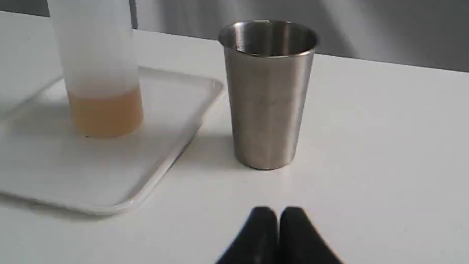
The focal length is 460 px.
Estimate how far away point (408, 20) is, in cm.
125.5
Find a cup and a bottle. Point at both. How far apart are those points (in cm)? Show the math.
Cup: pixel (267, 94), depth ≈ 41.1 cm
Bottle: pixel (99, 62), depth ≈ 43.5 cm
Offset across the image ≈ 16.2 cm
Depth offset = 43.5 − 41.1 = 2.4 cm
Straight-line distance = √(offset across the image² + depth offset²) = √(16.2² + 2.4²) = 16.4 cm
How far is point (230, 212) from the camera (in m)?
0.40
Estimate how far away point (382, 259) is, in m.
0.37
